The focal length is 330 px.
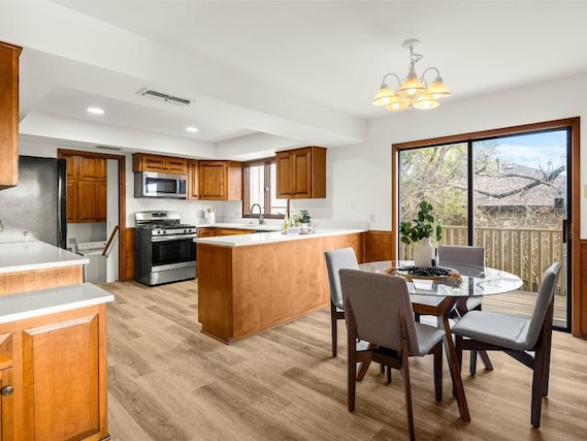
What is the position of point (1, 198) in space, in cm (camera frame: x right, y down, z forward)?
(-301, -22, 357)

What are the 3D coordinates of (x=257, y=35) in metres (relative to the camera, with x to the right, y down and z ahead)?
(-0.25, -1.30, 2.36)

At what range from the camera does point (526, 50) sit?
2.50 m

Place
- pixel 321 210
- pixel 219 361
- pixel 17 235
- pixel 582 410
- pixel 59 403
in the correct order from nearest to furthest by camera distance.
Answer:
pixel 59 403, pixel 582 410, pixel 219 361, pixel 17 235, pixel 321 210

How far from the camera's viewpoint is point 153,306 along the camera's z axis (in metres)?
4.20

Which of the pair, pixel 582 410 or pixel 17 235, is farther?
pixel 17 235

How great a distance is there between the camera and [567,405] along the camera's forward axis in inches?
77.8

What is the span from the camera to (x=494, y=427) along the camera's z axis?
70.8 inches

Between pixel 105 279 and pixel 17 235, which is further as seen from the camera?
pixel 105 279

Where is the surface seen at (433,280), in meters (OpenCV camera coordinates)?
(0.92, 0.39, 2.15)

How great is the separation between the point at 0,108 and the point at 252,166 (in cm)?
452

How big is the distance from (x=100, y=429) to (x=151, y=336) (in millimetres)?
1512

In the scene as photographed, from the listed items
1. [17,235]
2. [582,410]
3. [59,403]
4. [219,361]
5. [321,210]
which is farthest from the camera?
[321,210]

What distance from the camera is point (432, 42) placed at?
2.42 meters

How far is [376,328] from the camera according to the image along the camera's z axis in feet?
6.04

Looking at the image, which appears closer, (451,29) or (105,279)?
(451,29)

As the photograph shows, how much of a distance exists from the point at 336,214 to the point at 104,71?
11.0 feet

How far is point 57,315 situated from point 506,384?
2.73 m

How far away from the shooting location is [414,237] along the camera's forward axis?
2.44 metres

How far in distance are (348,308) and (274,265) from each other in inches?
60.2

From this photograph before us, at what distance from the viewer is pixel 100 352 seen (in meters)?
1.75

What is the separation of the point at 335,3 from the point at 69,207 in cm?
533

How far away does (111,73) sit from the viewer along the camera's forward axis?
7.65 ft
